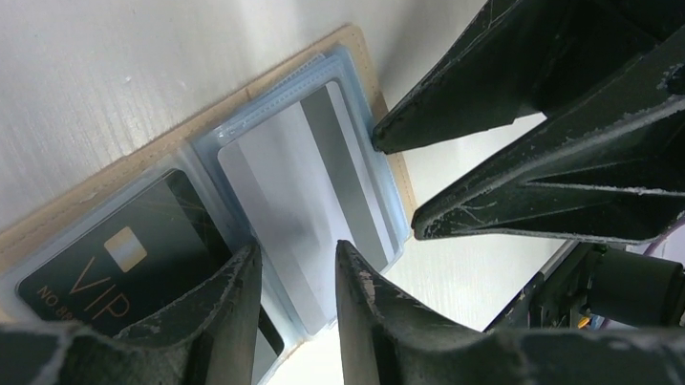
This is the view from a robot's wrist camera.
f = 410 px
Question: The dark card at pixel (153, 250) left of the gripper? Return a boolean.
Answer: True

